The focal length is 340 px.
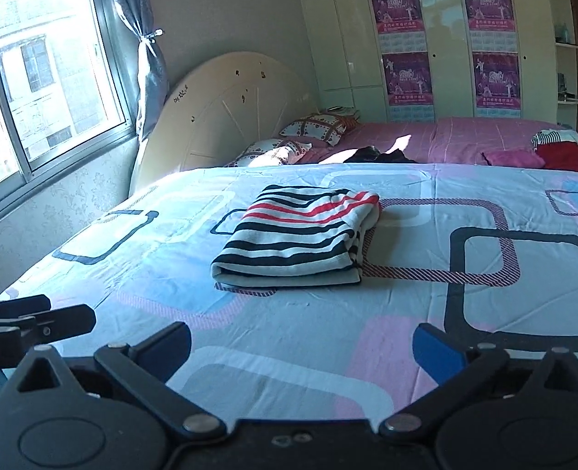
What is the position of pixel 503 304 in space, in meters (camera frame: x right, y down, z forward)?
(0.249, 0.079, 0.336)

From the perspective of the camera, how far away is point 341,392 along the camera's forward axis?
0.981 feet

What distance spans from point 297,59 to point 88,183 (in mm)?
1941

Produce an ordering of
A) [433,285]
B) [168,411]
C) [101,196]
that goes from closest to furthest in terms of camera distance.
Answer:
[168,411] → [433,285] → [101,196]

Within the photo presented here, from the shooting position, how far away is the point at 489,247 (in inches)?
17.00

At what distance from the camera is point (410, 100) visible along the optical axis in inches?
98.96

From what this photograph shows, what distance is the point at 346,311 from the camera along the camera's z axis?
39.3 centimetres

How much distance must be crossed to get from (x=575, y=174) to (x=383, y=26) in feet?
7.533

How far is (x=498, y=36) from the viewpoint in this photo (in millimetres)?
1916

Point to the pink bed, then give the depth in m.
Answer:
[473, 136], 1.549 m

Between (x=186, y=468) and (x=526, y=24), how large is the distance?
9.714ft

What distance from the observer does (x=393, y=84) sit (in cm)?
250.7

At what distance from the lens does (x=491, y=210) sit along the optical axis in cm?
51.3

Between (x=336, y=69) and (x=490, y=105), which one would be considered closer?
(x=490, y=105)

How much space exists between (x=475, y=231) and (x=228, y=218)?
1.556 ft

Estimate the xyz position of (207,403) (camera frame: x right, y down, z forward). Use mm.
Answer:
(-85, 171, 315)

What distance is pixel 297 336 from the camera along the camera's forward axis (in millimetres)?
377

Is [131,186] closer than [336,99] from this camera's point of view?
Yes

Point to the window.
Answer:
(33,67)
